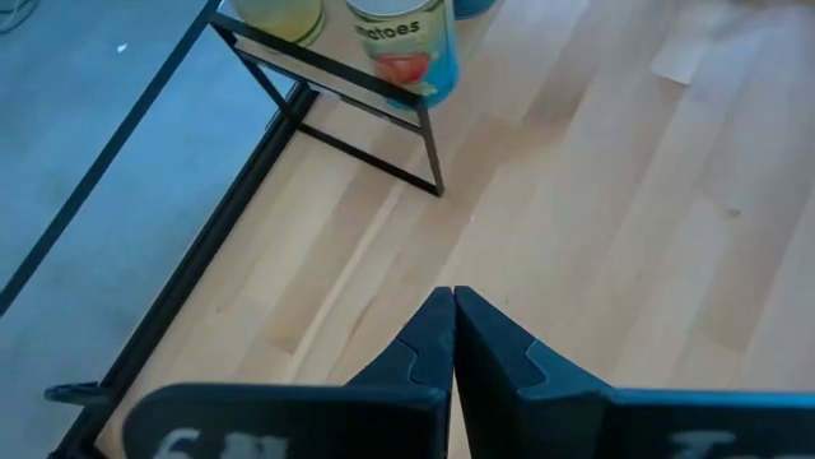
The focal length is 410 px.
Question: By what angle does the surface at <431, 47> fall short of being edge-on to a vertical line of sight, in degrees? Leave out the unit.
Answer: 0

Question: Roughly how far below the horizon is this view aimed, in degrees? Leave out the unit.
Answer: 72

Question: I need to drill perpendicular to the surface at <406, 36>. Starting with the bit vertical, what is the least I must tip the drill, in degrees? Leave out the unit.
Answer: 88

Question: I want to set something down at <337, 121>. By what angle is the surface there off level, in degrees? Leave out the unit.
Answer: 0

